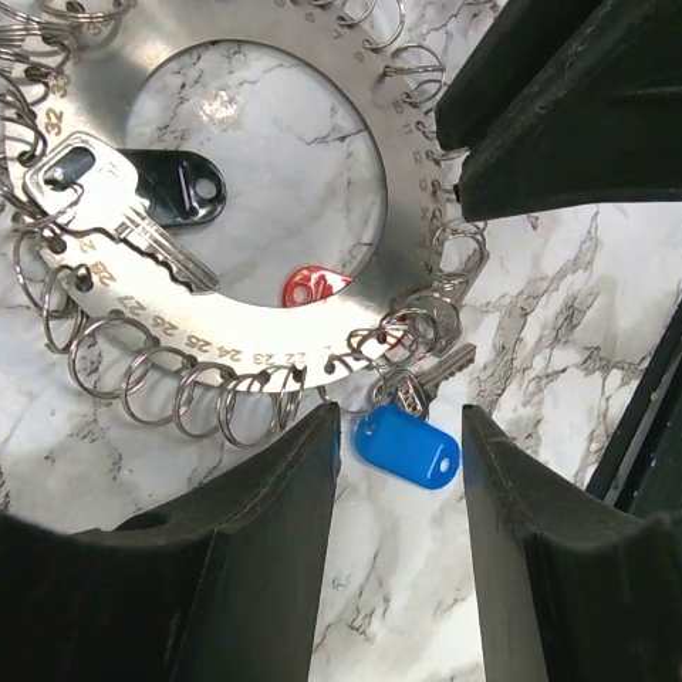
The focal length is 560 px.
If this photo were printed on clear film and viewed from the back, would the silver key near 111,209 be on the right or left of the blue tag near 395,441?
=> Right
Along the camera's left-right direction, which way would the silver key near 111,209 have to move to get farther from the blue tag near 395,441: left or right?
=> Left
